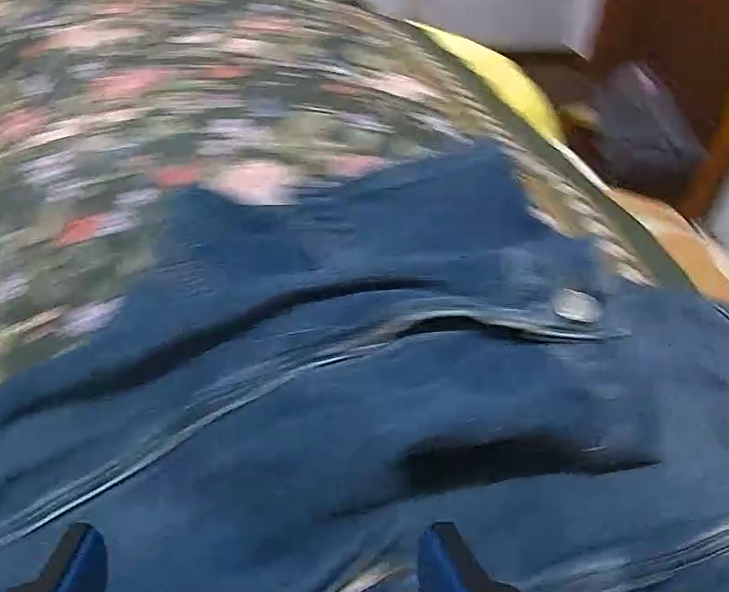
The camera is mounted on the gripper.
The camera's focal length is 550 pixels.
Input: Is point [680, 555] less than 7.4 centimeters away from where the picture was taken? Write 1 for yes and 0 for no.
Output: 0
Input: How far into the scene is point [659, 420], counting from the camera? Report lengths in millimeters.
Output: ~210 millimeters.
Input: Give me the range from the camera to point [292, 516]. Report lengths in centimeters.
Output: ~18 centimeters.
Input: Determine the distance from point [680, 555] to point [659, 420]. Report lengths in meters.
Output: ~0.06 meters.
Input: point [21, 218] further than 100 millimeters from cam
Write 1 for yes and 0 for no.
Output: 1
